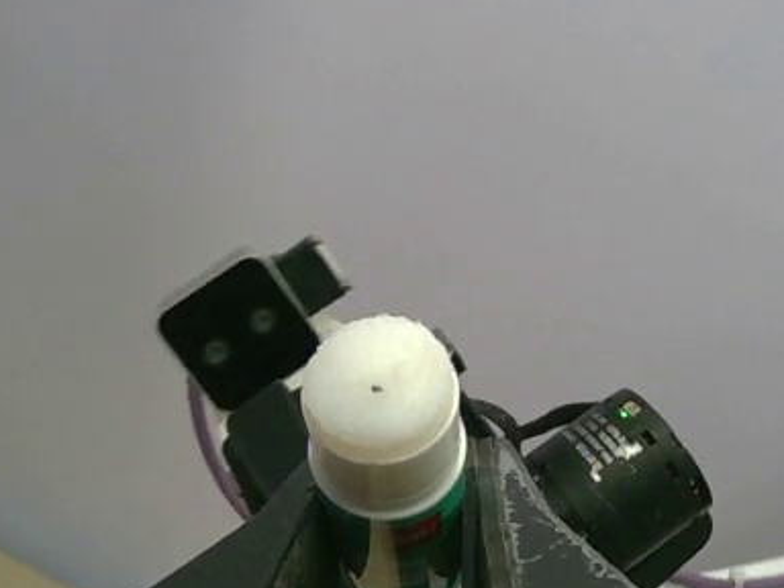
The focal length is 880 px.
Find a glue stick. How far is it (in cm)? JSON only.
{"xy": [388, 444], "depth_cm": 9.7}
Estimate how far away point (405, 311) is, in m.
0.763
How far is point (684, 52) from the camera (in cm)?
71.1
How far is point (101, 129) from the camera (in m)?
0.756
